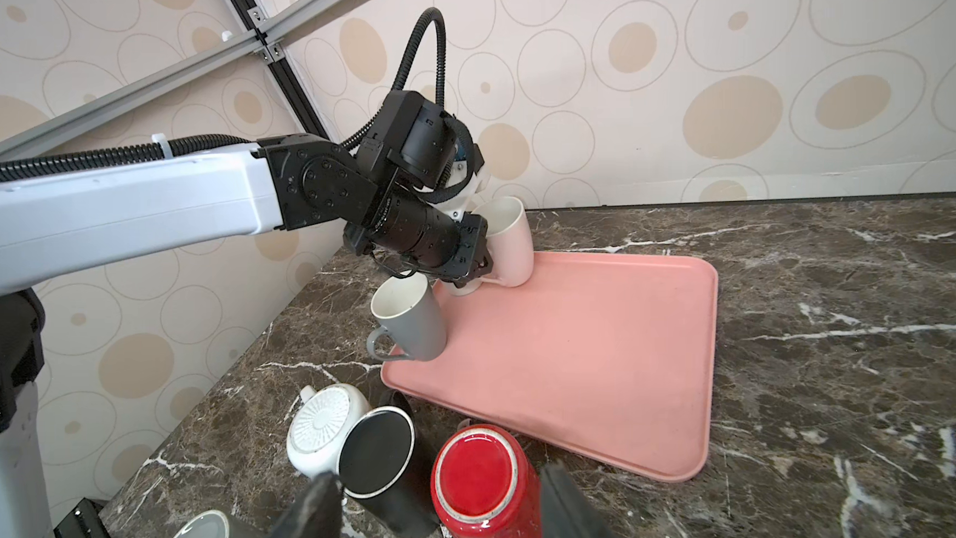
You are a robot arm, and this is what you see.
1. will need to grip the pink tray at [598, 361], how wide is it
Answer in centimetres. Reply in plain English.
The breadth of the pink tray at [598, 361] is about 30.5 cm.
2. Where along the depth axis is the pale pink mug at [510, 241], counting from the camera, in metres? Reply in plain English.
In this image, the depth of the pale pink mug at [510, 241] is roughly 0.469 m.
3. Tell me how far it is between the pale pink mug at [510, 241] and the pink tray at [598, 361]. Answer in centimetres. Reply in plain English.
Taking depth into account, the pale pink mug at [510, 241] and the pink tray at [598, 361] are 16.8 cm apart.
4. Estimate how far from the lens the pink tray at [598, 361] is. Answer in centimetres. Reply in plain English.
In this image, the depth of the pink tray at [598, 361] is roughly 41.6 cm.
